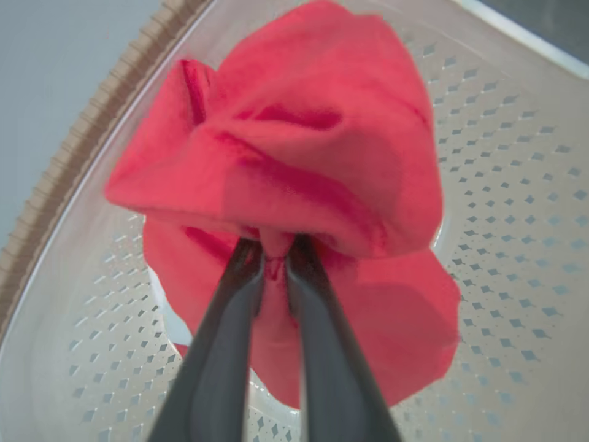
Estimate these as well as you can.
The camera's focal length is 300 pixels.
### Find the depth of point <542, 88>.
About 15.4 cm from the camera.

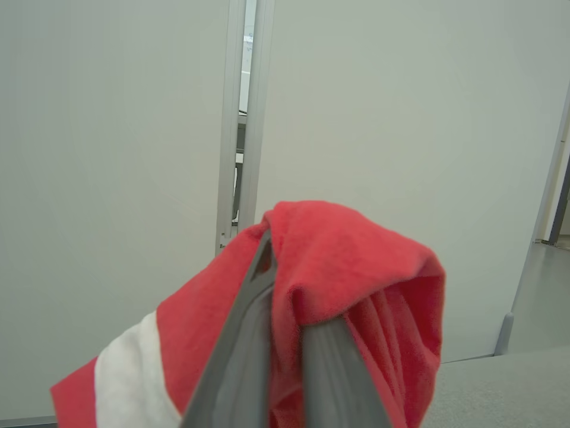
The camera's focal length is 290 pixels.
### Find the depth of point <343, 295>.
About 6.9 cm from the camera.

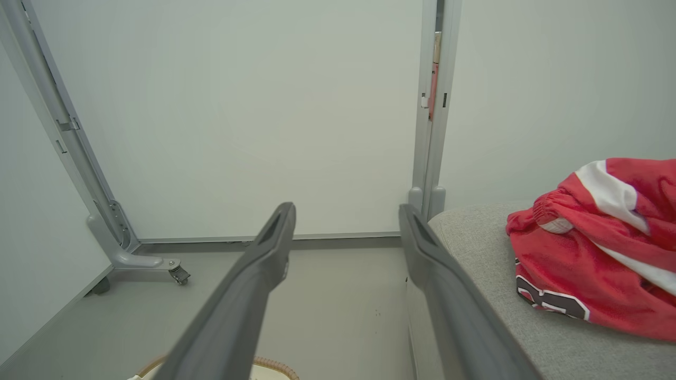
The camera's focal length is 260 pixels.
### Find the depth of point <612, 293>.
About 20.4 cm from the camera.

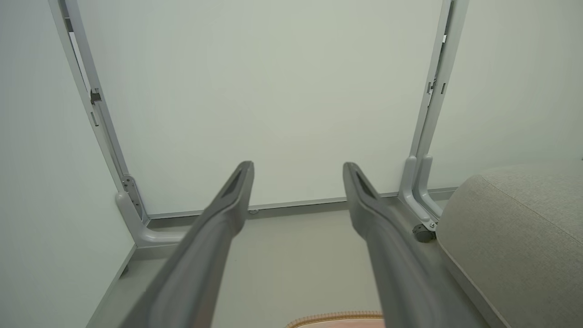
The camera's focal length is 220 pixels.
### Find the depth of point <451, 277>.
About 61.2 cm from the camera.

